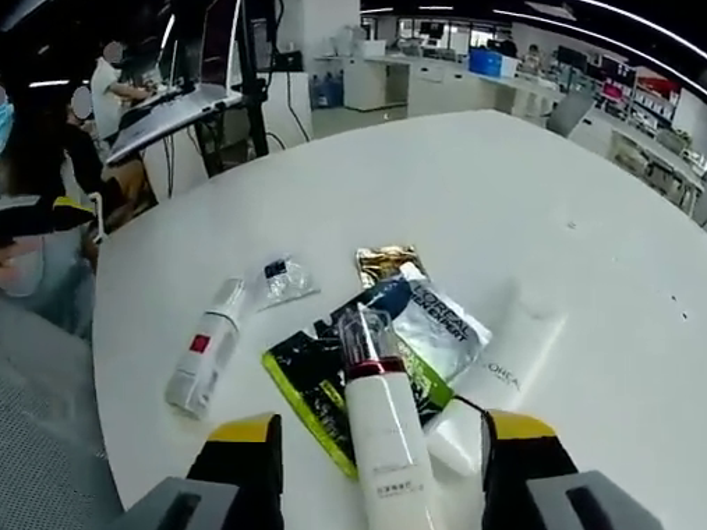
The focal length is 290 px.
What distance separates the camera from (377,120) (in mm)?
2992

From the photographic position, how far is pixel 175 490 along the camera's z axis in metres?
0.05

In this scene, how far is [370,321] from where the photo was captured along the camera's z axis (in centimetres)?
21.0

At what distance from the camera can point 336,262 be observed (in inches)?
11.57

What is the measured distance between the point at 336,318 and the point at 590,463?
237mm

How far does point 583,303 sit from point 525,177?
28.7 cm

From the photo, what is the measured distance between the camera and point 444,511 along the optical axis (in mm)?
125

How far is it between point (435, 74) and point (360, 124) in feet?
3.20

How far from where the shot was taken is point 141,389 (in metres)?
0.19

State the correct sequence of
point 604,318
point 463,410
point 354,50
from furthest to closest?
point 354,50
point 604,318
point 463,410

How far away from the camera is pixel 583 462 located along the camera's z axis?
4.94 inches

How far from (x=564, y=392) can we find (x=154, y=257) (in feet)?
1.54

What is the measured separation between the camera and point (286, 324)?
0.791 feet

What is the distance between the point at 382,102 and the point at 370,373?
12.589 ft

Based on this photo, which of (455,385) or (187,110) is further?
(187,110)

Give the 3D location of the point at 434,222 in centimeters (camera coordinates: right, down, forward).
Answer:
(9.5, -5.1, 33.7)

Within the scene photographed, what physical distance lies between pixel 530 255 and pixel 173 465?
395mm

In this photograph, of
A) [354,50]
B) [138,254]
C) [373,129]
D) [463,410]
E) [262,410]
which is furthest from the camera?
[354,50]

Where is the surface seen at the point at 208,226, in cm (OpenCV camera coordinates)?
(-19.7, -5.4, 36.2)

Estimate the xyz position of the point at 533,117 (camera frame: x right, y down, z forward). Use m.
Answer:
(1.784, -1.562, 2.324)

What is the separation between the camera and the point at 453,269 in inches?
10.93

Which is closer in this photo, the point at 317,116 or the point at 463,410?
the point at 463,410

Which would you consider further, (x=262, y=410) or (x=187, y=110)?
(x=187, y=110)
